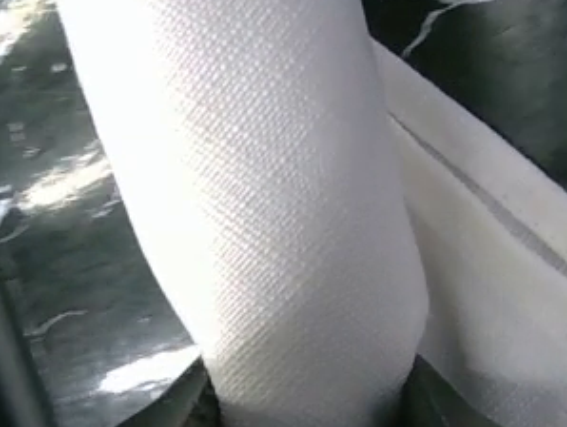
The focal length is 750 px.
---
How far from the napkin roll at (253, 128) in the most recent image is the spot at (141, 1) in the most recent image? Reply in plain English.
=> That's roughly 1 inch.
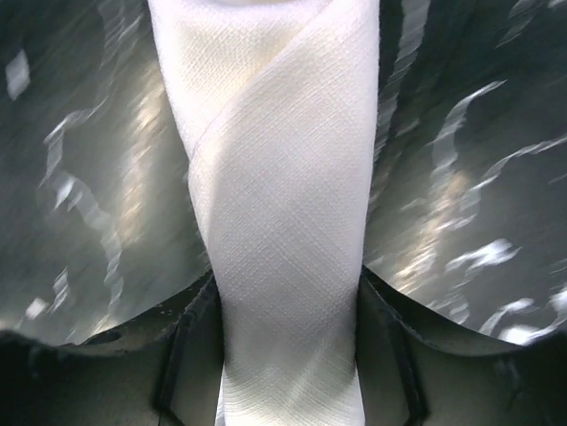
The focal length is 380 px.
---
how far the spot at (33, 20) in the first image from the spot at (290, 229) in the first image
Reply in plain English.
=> ~5 inches
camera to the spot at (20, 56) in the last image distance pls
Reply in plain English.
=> That's 5 inches.
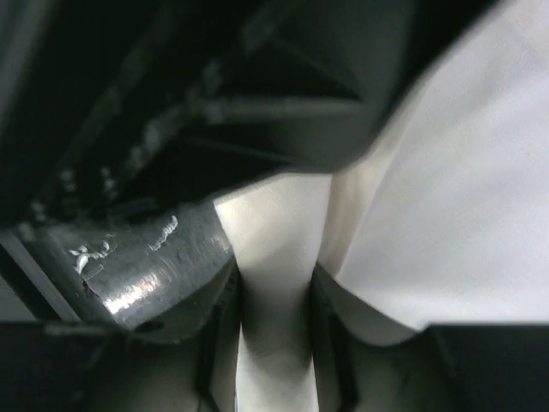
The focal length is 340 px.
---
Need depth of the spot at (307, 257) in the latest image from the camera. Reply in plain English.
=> Roughly 5 inches.
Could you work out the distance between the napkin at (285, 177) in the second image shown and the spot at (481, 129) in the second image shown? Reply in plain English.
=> Roughly 3 inches in a straight line.
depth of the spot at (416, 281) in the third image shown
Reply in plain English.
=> Somewhere near 6 inches.
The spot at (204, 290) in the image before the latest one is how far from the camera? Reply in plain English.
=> Estimated at 4 inches.
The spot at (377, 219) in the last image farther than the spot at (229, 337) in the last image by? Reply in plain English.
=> Something like 2 inches.
